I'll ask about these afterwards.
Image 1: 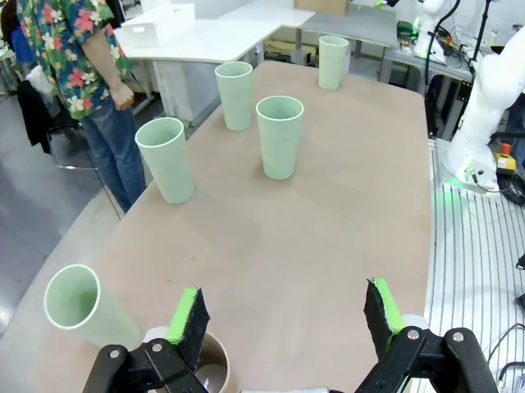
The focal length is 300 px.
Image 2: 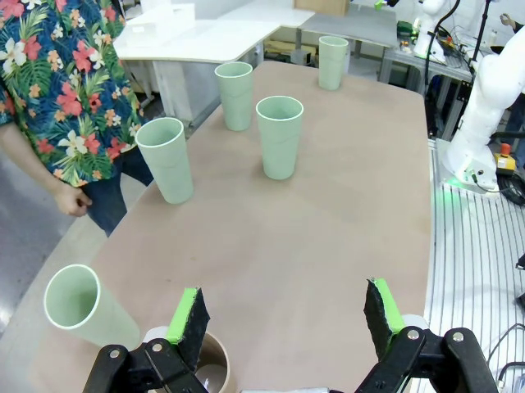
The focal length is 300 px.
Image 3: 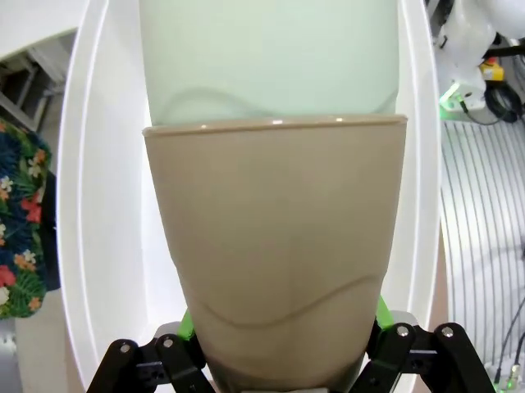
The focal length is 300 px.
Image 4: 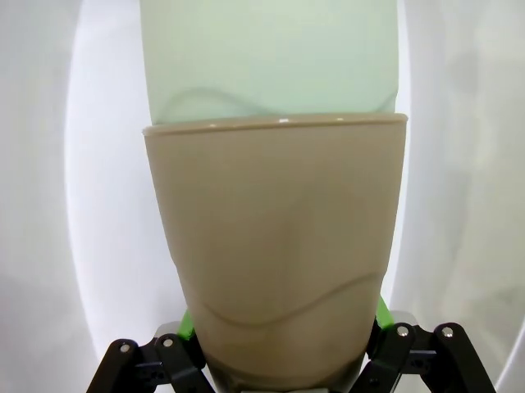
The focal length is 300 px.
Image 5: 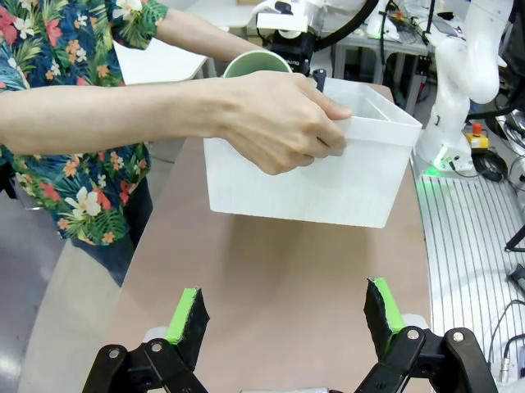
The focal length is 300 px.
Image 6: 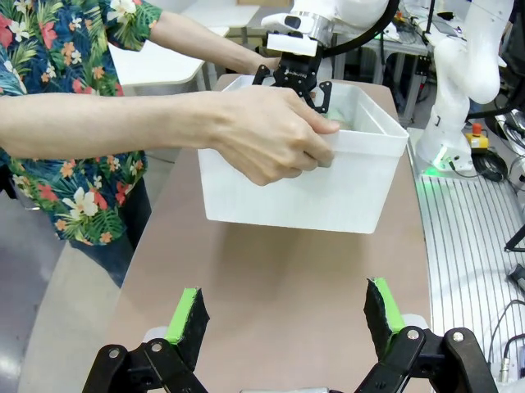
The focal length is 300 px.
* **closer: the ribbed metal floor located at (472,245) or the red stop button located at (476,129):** the ribbed metal floor
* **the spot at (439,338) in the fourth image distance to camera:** 0.081 metres
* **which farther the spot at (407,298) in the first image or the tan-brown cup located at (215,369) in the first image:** the spot at (407,298) in the first image
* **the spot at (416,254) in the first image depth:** 0.505 metres
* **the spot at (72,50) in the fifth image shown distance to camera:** 0.403 metres
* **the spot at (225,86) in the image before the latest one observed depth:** 0.251 metres
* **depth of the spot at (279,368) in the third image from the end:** 0.084 metres
